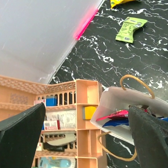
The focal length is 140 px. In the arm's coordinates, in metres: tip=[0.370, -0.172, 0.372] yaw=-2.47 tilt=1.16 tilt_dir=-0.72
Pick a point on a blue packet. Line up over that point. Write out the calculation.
Blue packet: at (118, 122)
Spot straight below the gripper: (118, 117)
Error right in the picture ~ -0.003 m
Error up in the picture ~ -0.010 m
Picture right, in the arm's axes = (cos(yaw), sin(yaw)) = (cos(-2.47), sin(-2.47)) = (-0.783, -0.622)
Picture up, in the arm's axes = (-sin(yaw), cos(yaw)) = (0.622, -0.783)
Move = error right * picture right + error up * picture up = -0.003 * (-0.783, -0.622) + (-0.010) * (0.622, -0.783) = (-0.004, 0.010) m
New position = tip + move = (0.370, -0.172) + (-0.004, 0.010) = (0.366, -0.162) m
Length of the move = sqrt((-0.004)**2 + 0.010**2) = 0.011 m
Lined up before moving (within 0.02 m)? 0.011 < 0.02, so yes
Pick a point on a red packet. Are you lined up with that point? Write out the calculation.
Red packet: at (114, 114)
Spot straight below the gripper: (118, 117)
Error right in the picture ~ -0.010 m
Error up in the picture ~ 0.007 m
Picture right, in the arm's axes = (cos(yaw), sin(yaw)) = (cos(-2.47), sin(-2.47)) = (-0.783, -0.622)
Picture up, in the arm's axes = (-sin(yaw), cos(yaw)) = (0.622, -0.783)
Move = error right * picture right + error up * picture up = -0.010 * (-0.783, -0.622) + 0.007 * (0.622, -0.783) = (0.012, 0.001) m
New position = tip + move = (0.370, -0.172) + (0.012, 0.001) = (0.382, -0.171) m
Length of the move = sqrt(0.012**2 + 0.001**2) = 0.012 m
Lined up (within 0.02 m)? 0.012 < 0.02, so yes
